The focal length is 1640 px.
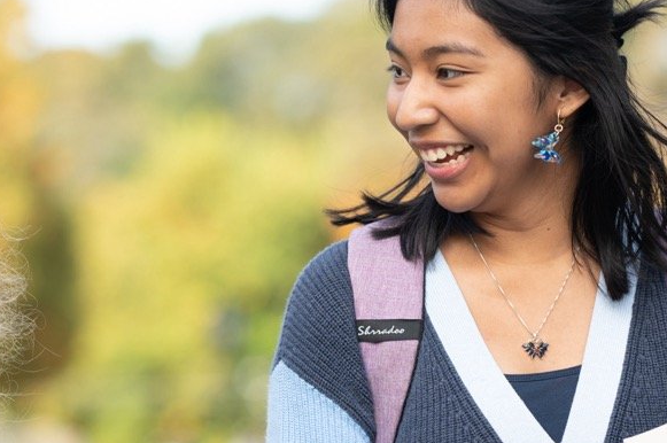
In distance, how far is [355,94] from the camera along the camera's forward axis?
3827 cm

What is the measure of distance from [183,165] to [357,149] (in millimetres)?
3842

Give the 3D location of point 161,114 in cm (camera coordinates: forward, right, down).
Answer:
(5674, -590, -368)

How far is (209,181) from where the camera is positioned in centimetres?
3281

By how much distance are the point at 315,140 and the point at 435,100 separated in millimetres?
34536

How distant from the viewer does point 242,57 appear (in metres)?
70.9

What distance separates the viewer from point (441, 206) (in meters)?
3.16

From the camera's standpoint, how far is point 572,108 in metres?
3.14

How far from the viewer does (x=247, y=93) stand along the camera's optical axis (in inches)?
2598

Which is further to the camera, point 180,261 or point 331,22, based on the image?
point 331,22

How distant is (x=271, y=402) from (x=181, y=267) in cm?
2915

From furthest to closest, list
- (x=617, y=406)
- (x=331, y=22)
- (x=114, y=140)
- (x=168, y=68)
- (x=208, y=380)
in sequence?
(x=168, y=68), (x=114, y=140), (x=331, y=22), (x=208, y=380), (x=617, y=406)

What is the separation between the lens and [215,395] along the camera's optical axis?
1166 inches

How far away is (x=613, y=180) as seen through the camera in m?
3.16

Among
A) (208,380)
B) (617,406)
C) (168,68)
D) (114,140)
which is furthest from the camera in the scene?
(168,68)

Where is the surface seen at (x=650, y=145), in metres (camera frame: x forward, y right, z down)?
(3.16, 0.61, -0.15)

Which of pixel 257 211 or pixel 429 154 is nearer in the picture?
pixel 429 154

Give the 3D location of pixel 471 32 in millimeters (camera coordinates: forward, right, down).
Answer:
(3012, 253, -346)

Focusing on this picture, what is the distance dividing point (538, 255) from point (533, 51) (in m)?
0.40

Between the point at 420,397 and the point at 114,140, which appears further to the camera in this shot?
the point at 114,140

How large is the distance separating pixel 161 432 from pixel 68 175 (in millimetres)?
8228

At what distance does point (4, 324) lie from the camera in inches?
137

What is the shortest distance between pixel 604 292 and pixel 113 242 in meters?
30.5
